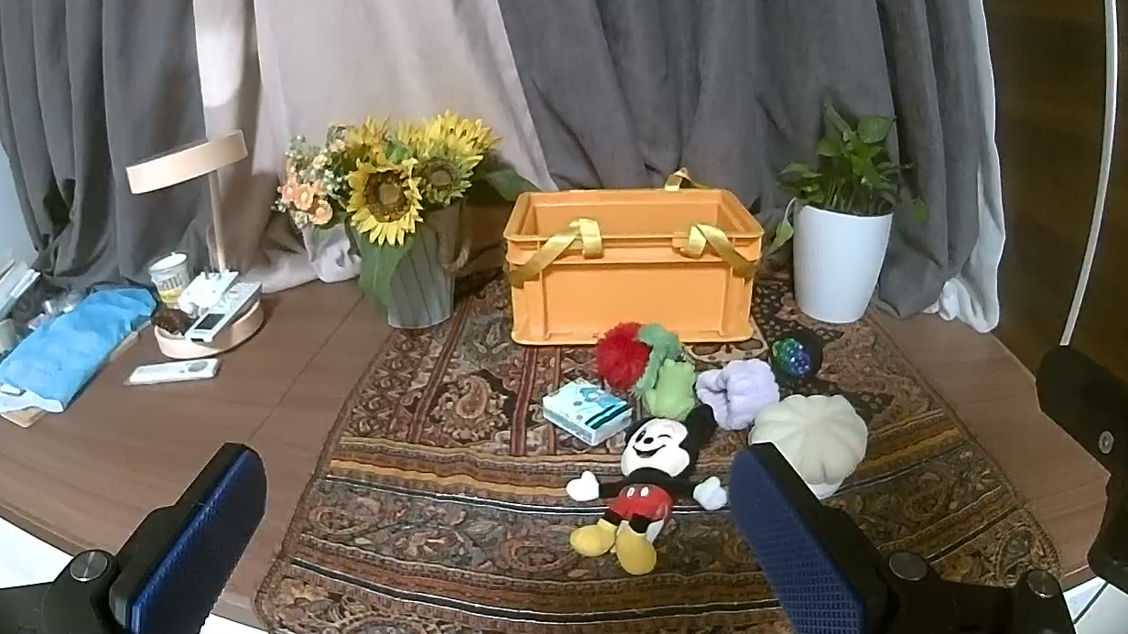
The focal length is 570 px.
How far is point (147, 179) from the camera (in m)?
0.615
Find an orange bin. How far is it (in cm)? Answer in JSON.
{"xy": [592, 262], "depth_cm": 60.5}
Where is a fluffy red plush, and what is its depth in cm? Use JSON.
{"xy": [623, 357], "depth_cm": 56.0}
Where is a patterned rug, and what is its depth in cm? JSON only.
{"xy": [424, 592], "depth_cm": 36.2}
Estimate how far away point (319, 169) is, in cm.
60.7
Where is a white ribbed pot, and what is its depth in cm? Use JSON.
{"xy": [836, 249], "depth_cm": 59.8}
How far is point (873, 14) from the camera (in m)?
0.538
